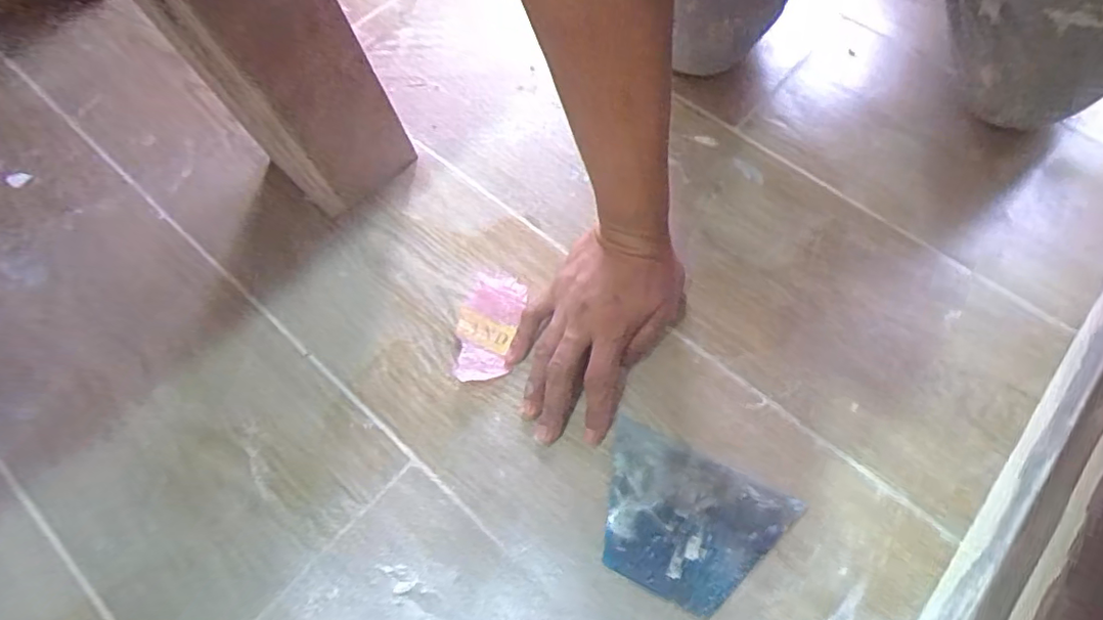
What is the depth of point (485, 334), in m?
0.464
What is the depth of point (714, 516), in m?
0.402
